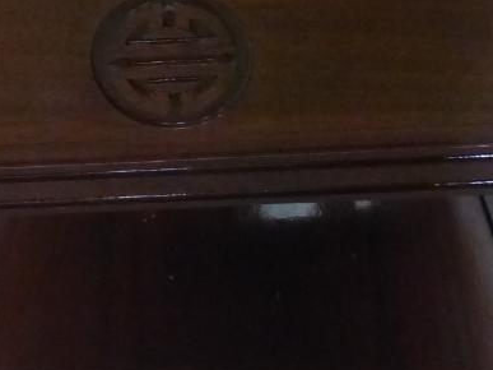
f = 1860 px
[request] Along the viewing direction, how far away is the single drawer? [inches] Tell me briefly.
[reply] About 35.4 in.
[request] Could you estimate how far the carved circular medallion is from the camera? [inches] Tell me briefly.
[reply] 35.4 in or so.
